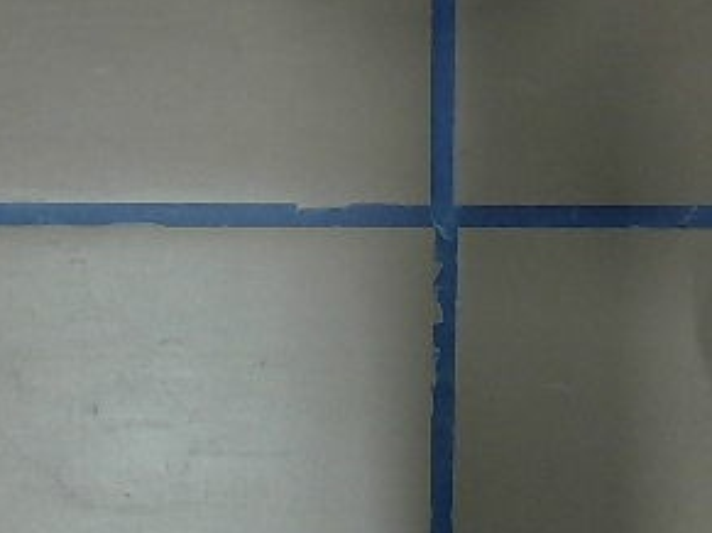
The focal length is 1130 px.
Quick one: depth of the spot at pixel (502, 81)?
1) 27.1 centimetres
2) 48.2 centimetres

2) 48.2 centimetres

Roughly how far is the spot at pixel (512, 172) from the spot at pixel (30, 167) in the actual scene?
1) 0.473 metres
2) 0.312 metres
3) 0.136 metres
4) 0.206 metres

4) 0.206 metres

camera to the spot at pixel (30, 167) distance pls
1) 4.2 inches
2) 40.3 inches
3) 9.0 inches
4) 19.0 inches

4) 19.0 inches

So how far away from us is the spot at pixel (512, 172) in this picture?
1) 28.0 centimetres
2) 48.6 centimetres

2) 48.6 centimetres

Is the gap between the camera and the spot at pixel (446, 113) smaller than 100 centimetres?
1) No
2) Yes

2) Yes

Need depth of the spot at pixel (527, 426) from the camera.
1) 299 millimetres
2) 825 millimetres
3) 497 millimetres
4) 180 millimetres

3) 497 millimetres

